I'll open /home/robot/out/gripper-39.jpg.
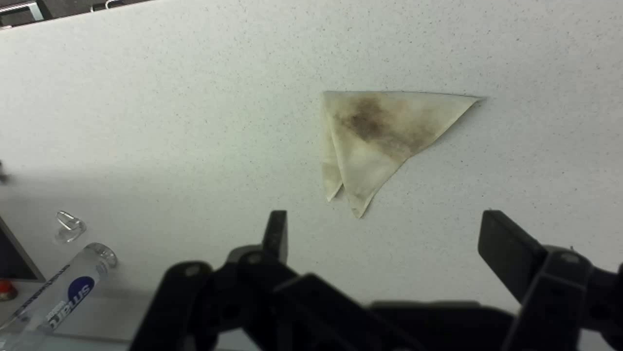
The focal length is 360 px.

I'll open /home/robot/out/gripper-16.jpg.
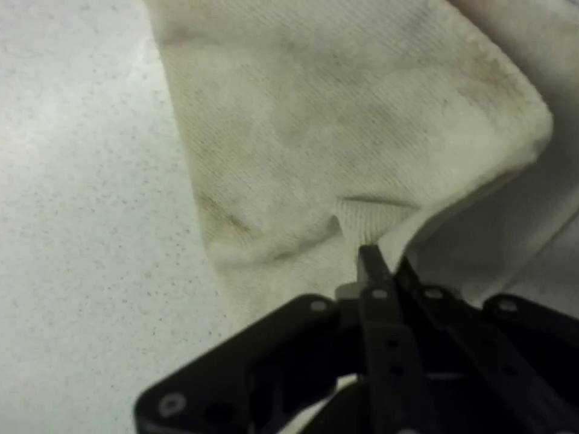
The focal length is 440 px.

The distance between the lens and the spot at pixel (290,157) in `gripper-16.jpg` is 8 inches.
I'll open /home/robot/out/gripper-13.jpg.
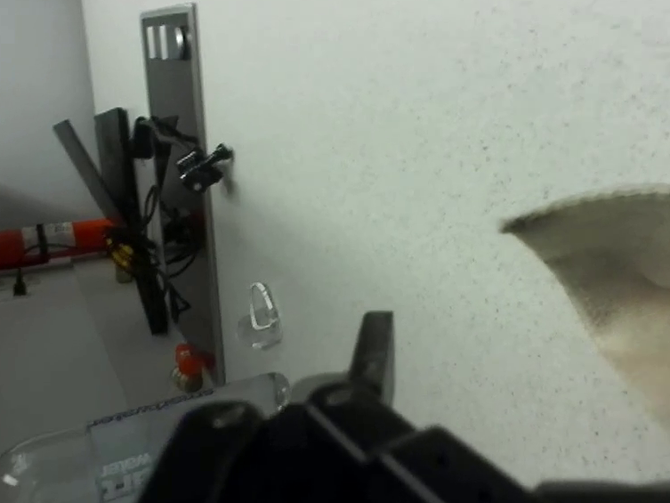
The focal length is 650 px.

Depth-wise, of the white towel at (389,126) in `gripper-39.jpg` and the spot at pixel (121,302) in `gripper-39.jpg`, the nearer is the white towel at (389,126) in `gripper-39.jpg`.
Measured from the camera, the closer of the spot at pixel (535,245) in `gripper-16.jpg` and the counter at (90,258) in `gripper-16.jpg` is the spot at pixel (535,245) in `gripper-16.jpg`.
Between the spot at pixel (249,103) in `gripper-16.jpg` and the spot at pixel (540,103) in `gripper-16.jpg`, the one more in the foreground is the spot at pixel (540,103) in `gripper-16.jpg`.
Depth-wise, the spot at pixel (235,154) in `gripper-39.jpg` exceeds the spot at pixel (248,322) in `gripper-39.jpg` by 19 inches.
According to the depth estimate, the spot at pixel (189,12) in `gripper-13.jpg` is 31 inches from the camera.
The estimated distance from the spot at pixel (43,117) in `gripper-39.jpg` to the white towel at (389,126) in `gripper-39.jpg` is 24 inches.
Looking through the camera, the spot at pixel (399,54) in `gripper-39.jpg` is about 18 inches away.
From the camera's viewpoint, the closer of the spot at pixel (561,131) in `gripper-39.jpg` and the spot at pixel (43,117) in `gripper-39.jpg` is the spot at pixel (561,131) in `gripper-39.jpg`.
